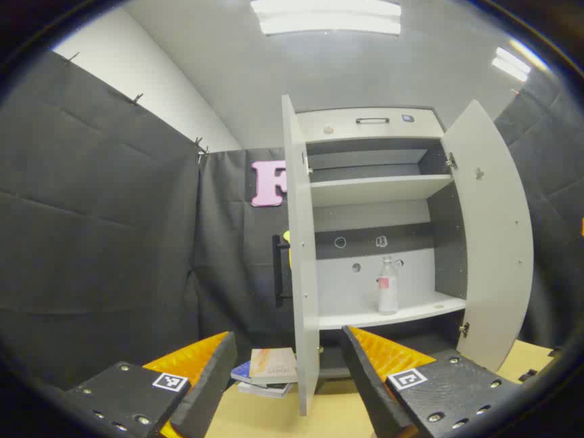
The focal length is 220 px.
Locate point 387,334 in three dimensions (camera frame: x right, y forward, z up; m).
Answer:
(0.404, 0.717, -0.537)

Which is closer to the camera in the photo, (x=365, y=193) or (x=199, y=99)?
(x=365, y=193)

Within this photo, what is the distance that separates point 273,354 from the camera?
79.2 centimetres

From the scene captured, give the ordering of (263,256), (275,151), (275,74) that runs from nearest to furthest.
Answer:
1. (263,256)
2. (275,151)
3. (275,74)

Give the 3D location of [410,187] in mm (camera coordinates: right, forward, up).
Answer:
(437, 706, 134)

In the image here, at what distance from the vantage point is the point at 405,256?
33.00 inches

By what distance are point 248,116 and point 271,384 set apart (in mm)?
3197

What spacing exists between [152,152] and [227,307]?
109.0 cm

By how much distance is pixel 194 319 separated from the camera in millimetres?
999

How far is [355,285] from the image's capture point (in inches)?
33.33

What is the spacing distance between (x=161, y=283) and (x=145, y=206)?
443mm

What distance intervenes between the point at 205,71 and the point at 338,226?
2432 millimetres

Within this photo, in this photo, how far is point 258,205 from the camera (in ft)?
4.290

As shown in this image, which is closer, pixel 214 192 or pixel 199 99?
pixel 214 192

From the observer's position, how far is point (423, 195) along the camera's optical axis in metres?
0.806

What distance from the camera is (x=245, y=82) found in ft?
6.687

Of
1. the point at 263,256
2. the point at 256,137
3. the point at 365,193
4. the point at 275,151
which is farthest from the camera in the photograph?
the point at 256,137

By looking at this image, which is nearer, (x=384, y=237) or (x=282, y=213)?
(x=384, y=237)

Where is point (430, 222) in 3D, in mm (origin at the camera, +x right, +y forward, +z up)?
(633, 846, -14)

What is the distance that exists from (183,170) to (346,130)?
3.555 ft

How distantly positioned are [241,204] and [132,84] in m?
1.440

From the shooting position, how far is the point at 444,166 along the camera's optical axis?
2.061ft

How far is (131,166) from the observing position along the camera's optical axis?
842 mm
